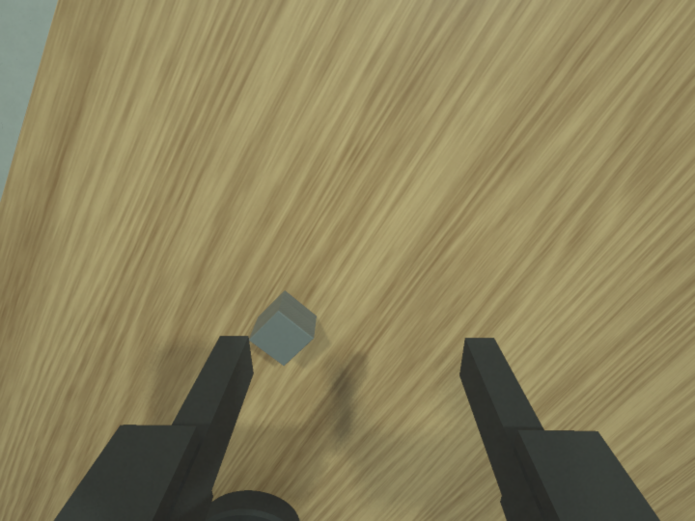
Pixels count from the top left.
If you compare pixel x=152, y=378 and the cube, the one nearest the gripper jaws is the cube.
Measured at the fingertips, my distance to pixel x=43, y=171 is 9 in.
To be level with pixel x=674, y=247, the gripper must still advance 5 in.
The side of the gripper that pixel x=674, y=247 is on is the right.
